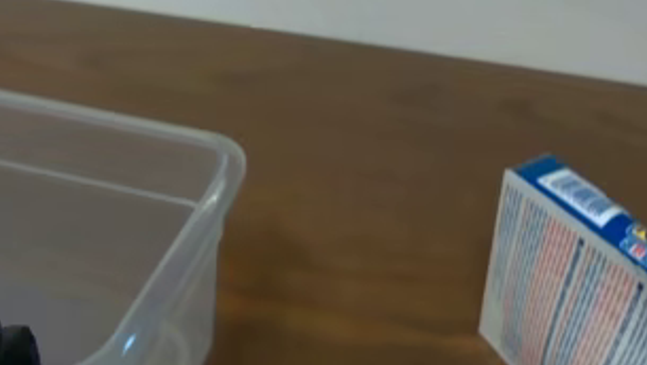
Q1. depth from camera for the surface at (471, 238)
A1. Depth: 398 mm.

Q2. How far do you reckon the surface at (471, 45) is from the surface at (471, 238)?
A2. Best guess: 242 mm.

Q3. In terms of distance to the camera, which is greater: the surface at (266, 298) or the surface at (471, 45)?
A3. The surface at (471, 45), I'd say.

